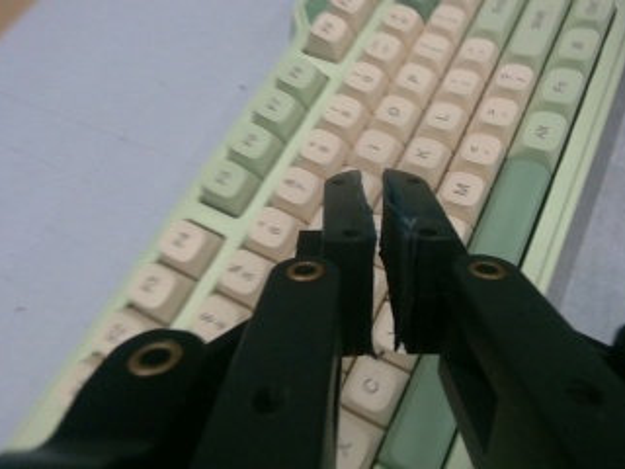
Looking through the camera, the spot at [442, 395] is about 12 cm away.
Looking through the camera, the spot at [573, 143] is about 16 cm away.
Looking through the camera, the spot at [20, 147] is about 26 cm away.
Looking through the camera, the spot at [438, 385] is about 13 cm away.
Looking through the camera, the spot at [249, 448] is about 5 cm away.
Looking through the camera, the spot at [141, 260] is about 16 cm away.
